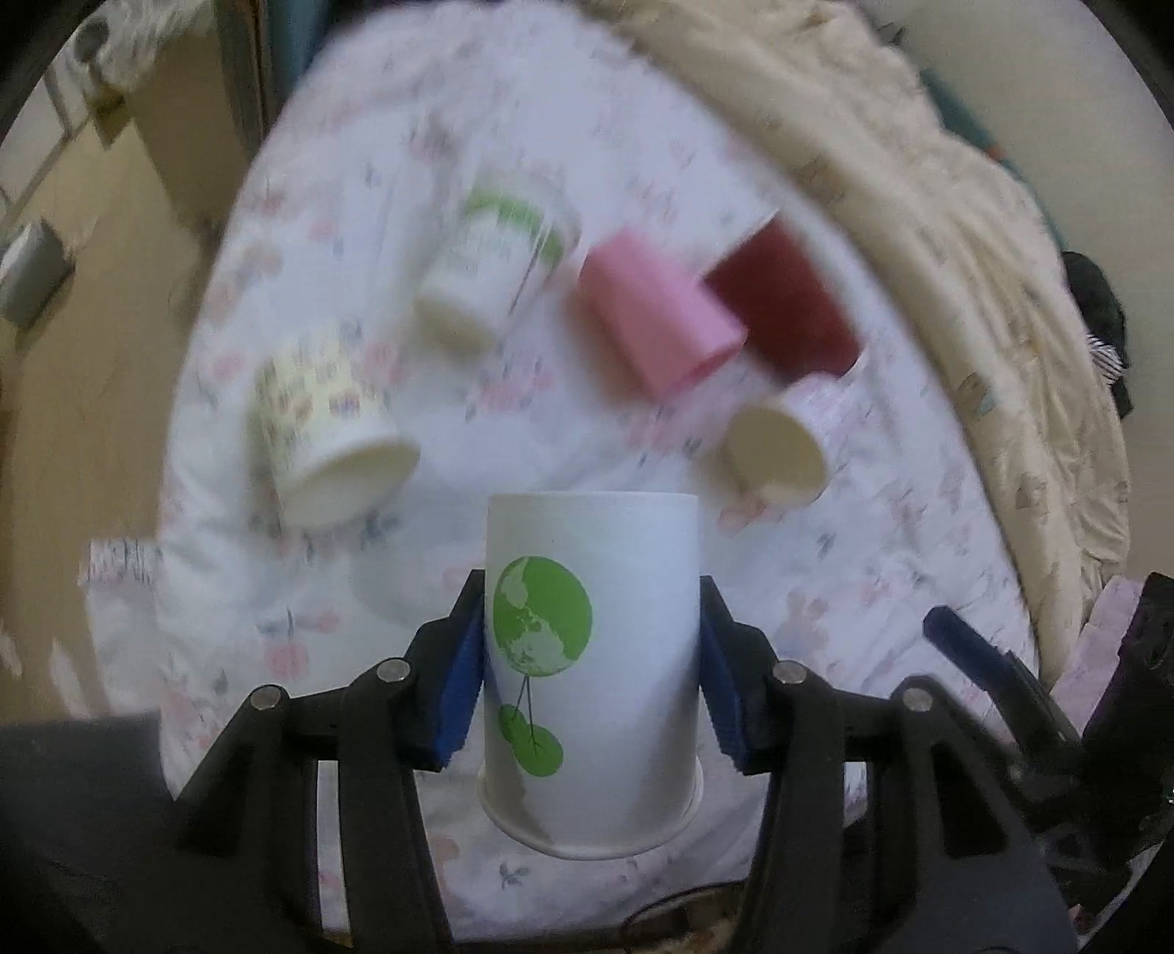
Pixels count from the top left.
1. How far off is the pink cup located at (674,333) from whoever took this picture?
The picture puts the pink cup located at (674,333) at a depth of 8.8 inches.
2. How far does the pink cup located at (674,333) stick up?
The pink cup located at (674,333) stands 2.2 inches high.
